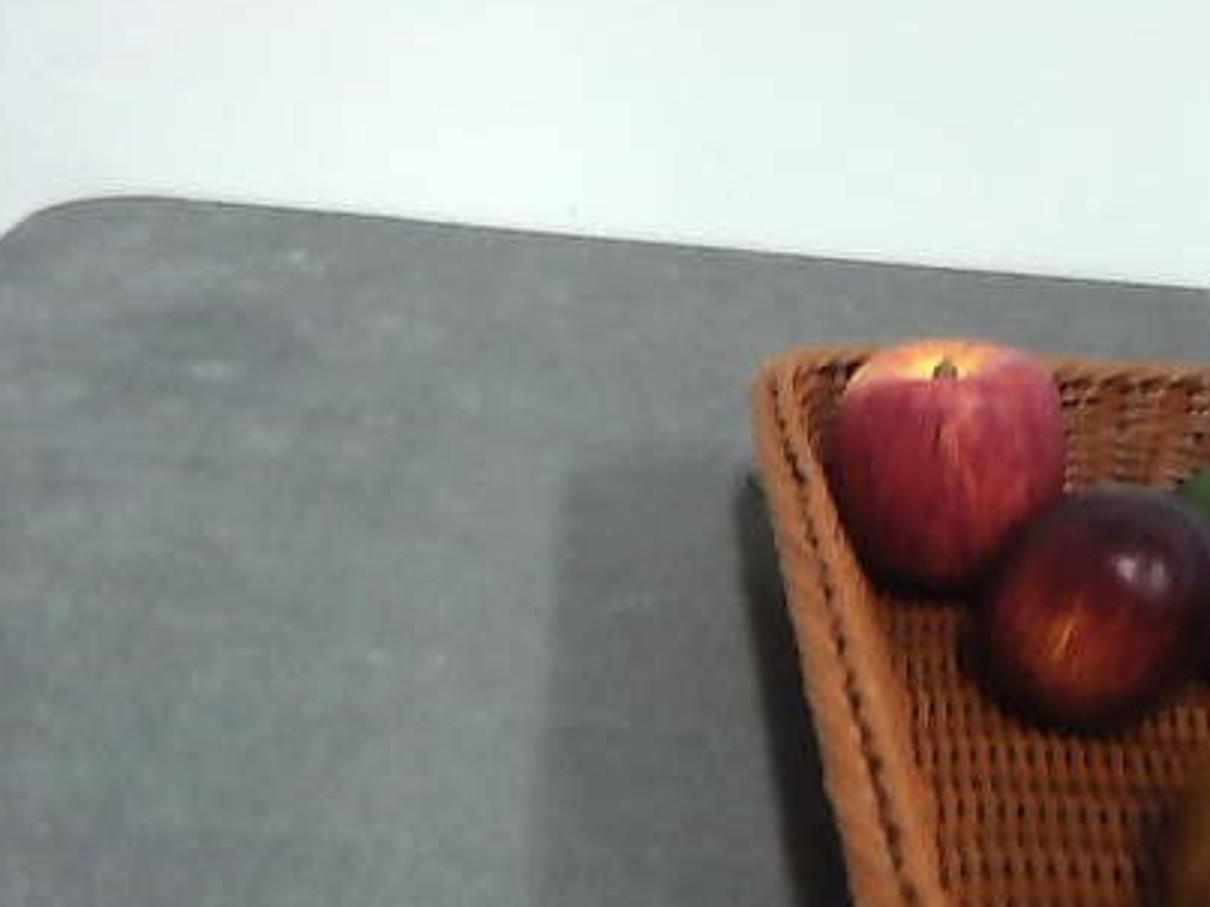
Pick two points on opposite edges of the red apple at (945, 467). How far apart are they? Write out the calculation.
True size ≈ 7.2 cm
Edges: (945, 343), (945, 590)
Apparent size = 590 - 343 = 247 px
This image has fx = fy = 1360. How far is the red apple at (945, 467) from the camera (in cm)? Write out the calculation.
Distance = focal length * true size / apparent size = 1360 * 7.2 / 247 = 39.6 cm
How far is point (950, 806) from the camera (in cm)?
33.2
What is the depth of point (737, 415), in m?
0.542
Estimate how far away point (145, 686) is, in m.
0.357
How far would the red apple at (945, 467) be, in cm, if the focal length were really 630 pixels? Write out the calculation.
Distance = focal length * true size / apparent size = 630 * 7.2 / 247 = 18.4 cm
